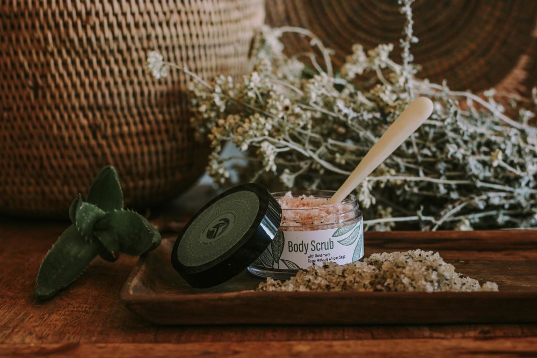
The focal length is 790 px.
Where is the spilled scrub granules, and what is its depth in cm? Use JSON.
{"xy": [383, 275], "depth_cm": 45.9}
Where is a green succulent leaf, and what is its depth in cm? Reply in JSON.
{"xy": [94, 234], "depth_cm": 52.4}
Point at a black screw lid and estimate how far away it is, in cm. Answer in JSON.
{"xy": [226, 235], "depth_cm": 49.1}
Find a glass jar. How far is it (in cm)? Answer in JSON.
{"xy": [312, 237], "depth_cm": 50.2}
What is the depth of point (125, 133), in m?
0.646
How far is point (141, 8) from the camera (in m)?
0.615
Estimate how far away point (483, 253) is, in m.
0.553
